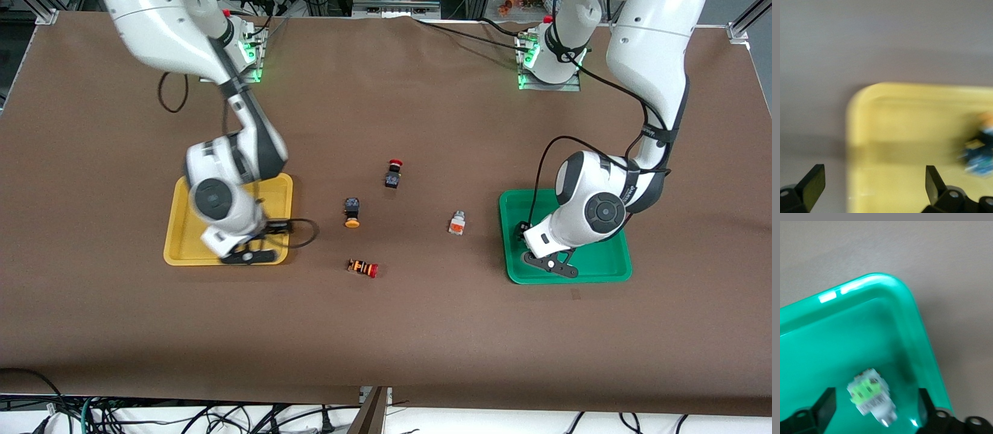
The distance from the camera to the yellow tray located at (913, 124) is 22.7 cm.
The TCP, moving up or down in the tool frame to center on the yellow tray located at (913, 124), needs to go 2.9 cm up.
